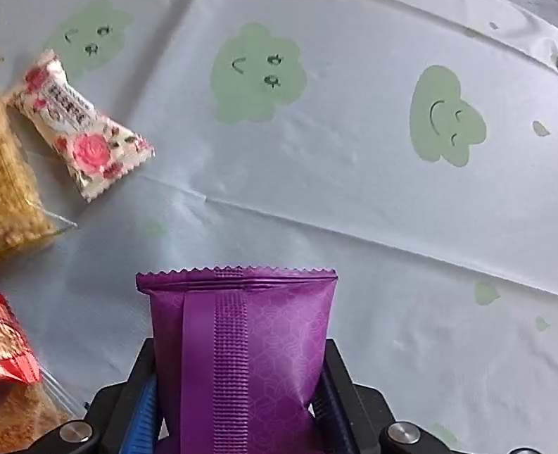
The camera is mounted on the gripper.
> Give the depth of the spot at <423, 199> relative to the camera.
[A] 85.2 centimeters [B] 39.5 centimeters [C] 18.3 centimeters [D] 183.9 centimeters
[C]
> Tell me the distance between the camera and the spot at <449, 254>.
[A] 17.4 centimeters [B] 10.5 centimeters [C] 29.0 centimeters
[A]
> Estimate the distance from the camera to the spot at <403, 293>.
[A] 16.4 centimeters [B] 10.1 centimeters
[A]
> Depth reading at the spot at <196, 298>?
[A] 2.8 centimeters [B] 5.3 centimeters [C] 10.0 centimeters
[C]
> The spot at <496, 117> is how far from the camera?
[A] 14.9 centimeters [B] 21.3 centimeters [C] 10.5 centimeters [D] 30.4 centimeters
[B]
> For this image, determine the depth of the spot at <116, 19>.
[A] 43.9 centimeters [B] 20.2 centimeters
[B]
